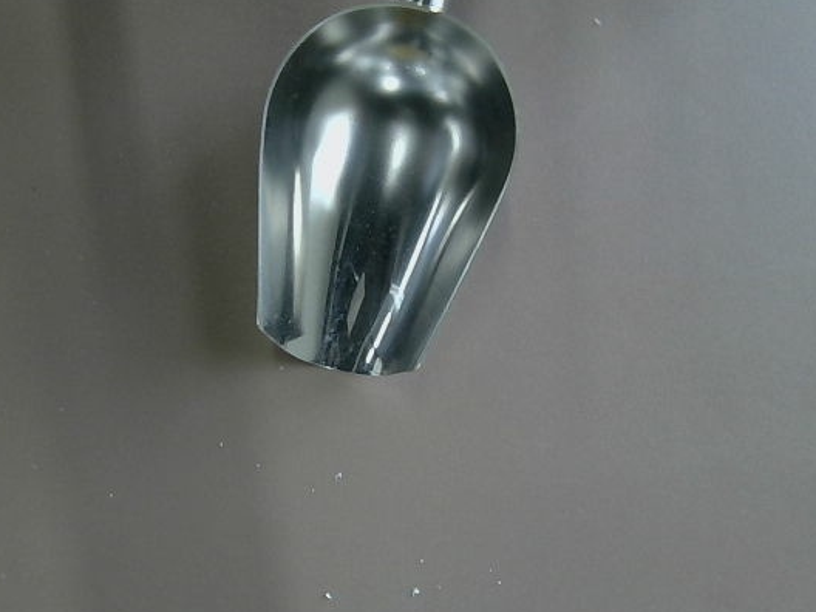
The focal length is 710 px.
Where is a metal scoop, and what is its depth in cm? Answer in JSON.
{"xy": [377, 200], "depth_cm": 28.5}
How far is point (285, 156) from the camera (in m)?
0.276
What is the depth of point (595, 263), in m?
0.310
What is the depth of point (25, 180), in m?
0.307
